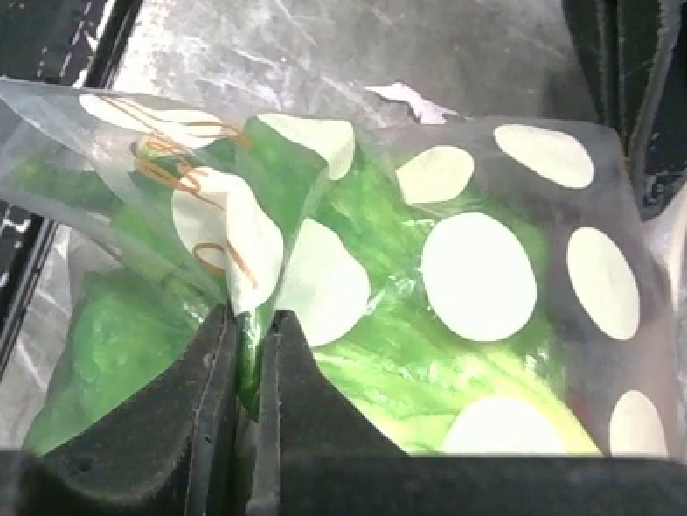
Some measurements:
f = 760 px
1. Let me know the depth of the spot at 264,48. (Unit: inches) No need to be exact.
12 inches
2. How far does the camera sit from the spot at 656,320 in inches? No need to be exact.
8 inches
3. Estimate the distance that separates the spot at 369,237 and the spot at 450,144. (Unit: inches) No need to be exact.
2 inches
